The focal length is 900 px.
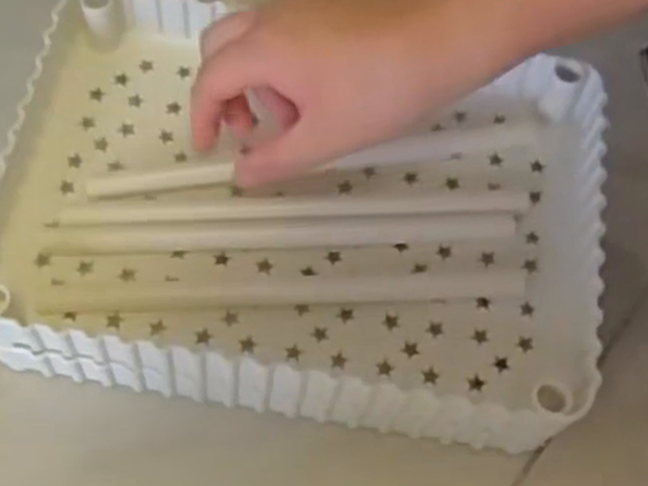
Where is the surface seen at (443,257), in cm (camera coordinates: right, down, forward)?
(5.9, 0.8, 45.1)

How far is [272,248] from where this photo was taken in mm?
446

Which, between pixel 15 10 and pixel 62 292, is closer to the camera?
pixel 62 292

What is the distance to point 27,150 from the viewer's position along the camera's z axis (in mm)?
459

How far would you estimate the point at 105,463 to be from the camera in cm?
41.9

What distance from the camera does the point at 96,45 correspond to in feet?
1.631

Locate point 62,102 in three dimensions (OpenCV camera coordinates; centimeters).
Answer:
(-13.9, -7.4, 47.7)

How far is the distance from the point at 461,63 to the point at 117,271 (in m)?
0.189

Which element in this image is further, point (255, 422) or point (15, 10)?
point (15, 10)

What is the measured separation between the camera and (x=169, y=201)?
0.445 metres

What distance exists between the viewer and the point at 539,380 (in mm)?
419

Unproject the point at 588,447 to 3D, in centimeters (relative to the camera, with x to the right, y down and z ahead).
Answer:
(12.7, 9.9, 43.9)

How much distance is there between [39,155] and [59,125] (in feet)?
0.070

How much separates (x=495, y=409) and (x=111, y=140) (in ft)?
0.781

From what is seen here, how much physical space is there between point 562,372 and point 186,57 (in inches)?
10.24

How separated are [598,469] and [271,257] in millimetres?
188

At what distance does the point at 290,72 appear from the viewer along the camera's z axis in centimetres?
38.1

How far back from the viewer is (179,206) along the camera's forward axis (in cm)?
44.3

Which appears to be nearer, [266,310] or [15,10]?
[266,310]

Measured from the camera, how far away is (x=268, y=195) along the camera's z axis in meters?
0.456

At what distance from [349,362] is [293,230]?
2.78 inches
